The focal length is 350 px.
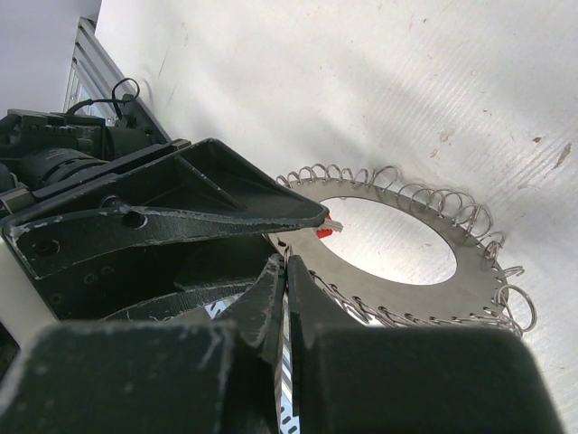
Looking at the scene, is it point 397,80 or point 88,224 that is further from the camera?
point 397,80

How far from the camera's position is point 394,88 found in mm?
261

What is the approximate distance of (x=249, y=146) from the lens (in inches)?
14.29

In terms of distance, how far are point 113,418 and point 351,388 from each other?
20mm

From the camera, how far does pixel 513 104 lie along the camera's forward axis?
0.703 ft

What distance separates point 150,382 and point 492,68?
0.850 ft

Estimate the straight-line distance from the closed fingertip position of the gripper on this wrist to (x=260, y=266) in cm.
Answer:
2.6

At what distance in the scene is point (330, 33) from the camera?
29.1 centimetres

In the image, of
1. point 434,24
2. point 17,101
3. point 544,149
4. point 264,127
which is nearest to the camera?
point 544,149

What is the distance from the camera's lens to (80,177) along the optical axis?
0.163 metres

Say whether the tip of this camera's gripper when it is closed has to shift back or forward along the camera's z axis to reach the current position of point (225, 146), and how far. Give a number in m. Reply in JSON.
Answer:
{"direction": "forward", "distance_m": 0.034}

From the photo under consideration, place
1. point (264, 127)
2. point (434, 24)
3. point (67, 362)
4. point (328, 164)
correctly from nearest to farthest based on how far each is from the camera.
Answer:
point (67, 362) → point (434, 24) → point (328, 164) → point (264, 127)

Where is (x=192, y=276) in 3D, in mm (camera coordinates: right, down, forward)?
(-48, 28, 172)

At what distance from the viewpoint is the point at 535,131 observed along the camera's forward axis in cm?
20.9

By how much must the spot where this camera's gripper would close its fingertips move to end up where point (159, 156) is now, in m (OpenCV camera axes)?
(-0.068, -0.051, 0.036)

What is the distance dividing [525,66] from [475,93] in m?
0.029

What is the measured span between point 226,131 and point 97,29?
362 millimetres

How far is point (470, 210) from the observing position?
0.236 m

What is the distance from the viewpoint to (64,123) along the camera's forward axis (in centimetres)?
27.6

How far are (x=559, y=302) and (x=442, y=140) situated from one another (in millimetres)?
123

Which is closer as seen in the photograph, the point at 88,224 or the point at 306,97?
the point at 88,224

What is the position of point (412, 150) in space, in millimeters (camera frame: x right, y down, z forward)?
(89, -51, 257)

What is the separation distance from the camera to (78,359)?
3.2 cm

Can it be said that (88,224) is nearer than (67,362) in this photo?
No

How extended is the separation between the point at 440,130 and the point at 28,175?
271mm

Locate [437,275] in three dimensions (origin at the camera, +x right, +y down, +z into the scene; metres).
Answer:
(0.107, 0.040, 0.254)

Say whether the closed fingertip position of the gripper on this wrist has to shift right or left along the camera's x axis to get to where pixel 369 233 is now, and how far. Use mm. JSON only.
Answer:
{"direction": "right", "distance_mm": 66}
